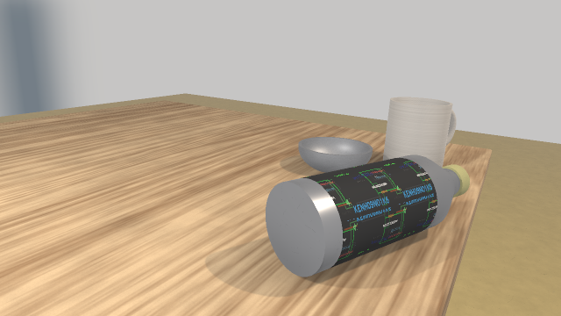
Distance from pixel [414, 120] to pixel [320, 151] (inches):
5.0
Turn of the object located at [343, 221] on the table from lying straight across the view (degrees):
36
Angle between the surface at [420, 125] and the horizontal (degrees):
90
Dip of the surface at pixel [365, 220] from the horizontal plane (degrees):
73
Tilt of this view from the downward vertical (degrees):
74
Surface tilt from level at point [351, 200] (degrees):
46
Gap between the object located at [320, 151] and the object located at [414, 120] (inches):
1.2
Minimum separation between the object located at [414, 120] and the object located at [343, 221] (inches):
4.3
